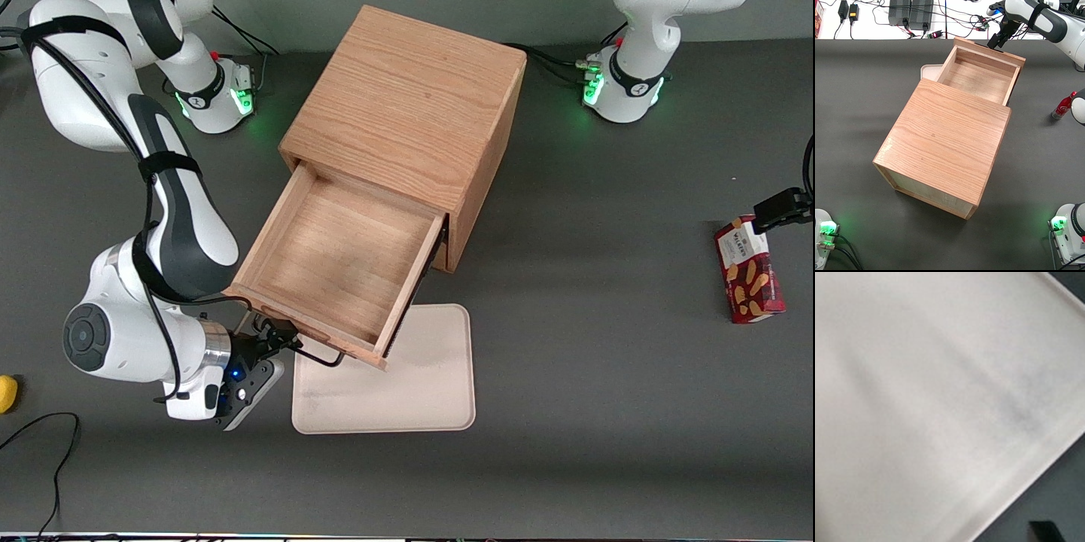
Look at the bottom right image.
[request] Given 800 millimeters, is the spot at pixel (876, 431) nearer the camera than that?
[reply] Yes.
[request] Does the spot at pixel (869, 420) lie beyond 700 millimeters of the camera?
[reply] No.
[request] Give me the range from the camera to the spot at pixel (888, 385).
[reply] 381 millimeters.
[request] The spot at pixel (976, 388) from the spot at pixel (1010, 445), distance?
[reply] 44 millimeters.
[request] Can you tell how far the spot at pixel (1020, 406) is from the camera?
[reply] 365 millimeters.
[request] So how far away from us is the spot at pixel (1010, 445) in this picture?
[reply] 369 millimeters.
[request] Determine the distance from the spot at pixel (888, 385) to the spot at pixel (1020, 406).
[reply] 94 millimeters.
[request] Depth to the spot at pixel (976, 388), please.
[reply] 369 millimeters.
